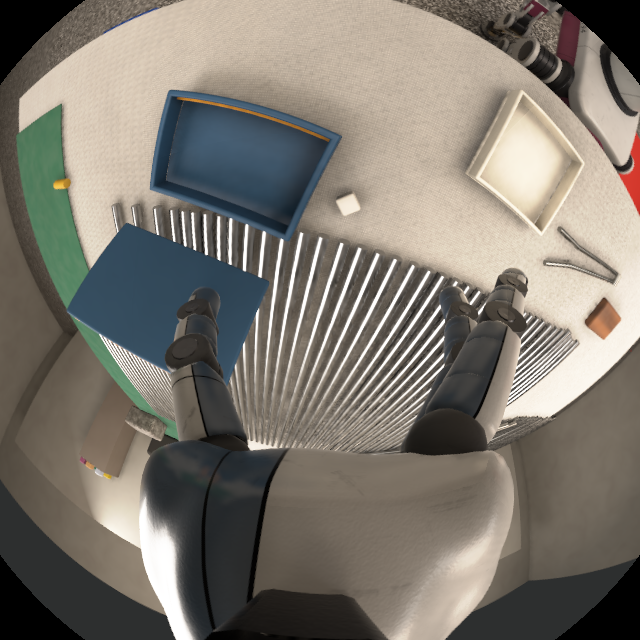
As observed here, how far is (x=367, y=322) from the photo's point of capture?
0.359m

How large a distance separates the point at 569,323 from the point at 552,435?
160.10 inches

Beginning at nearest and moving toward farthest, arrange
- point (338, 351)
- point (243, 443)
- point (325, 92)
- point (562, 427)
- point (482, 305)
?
point (243, 443) → point (325, 92) → point (482, 305) → point (338, 351) → point (562, 427)

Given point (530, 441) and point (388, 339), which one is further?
point (530, 441)

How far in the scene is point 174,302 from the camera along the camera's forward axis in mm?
199

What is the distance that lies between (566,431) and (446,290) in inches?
173.25

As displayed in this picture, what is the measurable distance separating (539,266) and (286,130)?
15.64 inches

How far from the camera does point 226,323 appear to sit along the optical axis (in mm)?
212

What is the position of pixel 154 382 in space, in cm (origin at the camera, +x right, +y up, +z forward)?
(-57.6, -21.7, 67.5)

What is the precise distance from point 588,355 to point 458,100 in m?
0.724

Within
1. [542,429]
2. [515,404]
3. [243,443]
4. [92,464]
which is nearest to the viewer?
[243,443]

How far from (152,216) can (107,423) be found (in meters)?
2.116

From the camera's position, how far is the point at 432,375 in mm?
443

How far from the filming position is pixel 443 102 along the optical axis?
0.151 meters

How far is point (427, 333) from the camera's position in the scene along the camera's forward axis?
381 mm

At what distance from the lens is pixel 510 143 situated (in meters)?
0.156

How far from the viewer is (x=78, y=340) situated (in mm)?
1888

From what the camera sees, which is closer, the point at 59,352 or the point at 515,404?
the point at 515,404

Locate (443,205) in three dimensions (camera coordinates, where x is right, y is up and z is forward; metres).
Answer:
(0.146, 0.136, 0.235)

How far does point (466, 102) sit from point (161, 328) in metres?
0.386

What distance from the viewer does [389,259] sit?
29.8cm

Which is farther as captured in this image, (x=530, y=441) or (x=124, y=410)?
(x=530, y=441)

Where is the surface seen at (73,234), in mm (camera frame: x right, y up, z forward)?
(-532, 184, 294)
